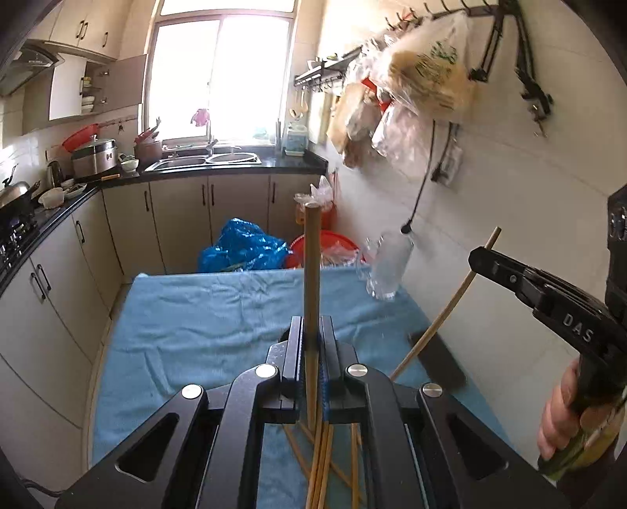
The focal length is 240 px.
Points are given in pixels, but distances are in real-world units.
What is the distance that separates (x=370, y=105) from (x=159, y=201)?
1228mm

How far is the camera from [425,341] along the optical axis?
0.17 metres

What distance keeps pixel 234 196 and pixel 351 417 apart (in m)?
1.42

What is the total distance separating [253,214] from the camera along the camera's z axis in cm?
143.3

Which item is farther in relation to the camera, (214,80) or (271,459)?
(214,80)

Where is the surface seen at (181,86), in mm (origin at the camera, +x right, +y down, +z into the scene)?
(-1007, -1351, 1292)

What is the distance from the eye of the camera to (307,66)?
1.41 meters

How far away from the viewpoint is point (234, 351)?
1.300ft

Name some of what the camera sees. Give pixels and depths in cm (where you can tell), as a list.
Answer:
- blue plastic bag [243,247]: 89.0 cm
- red basin [330,242]: 103.8 cm
- blue towel [204,325]: 43.2 cm
- dark flat box [437,362]: 41.1 cm
- sink [204,161]: 132.4 cm
- wooden chopstick [312,266]

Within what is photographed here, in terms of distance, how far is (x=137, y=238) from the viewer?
4.120ft

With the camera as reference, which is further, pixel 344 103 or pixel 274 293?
pixel 344 103

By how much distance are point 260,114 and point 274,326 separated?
176.5 centimetres

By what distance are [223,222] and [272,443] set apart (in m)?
1.33

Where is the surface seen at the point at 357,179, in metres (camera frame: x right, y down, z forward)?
(0.212, -0.379, 1.060)

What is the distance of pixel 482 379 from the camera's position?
470mm

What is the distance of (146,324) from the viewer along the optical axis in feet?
1.30

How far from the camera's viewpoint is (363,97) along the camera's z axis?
78.2cm

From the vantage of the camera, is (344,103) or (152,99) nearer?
(344,103)
